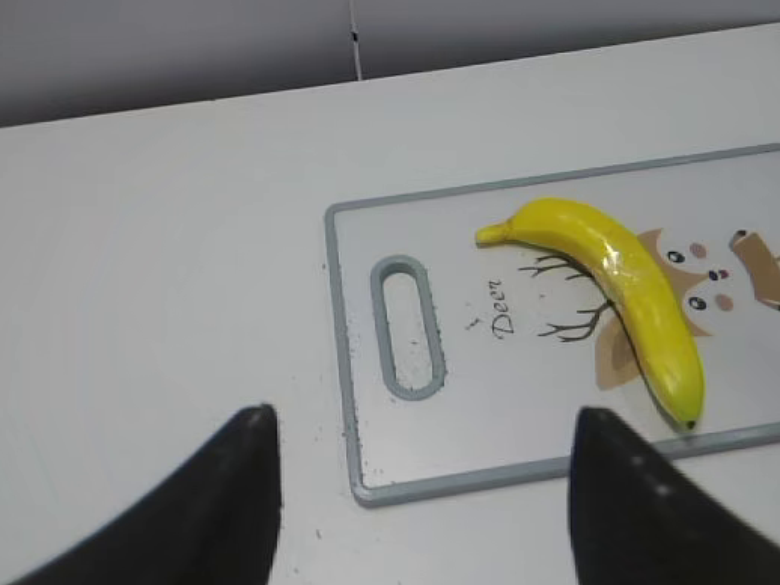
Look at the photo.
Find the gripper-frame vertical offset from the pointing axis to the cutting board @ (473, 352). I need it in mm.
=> Down 148 millimetres
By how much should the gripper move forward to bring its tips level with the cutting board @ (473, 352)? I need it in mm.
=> 329 millimetres
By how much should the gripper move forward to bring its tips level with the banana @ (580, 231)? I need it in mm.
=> 368 millimetres
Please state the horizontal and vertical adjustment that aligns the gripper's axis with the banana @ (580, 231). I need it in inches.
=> Right 4.2 inches and down 3.1 inches
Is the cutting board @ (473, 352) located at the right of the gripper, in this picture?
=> Yes
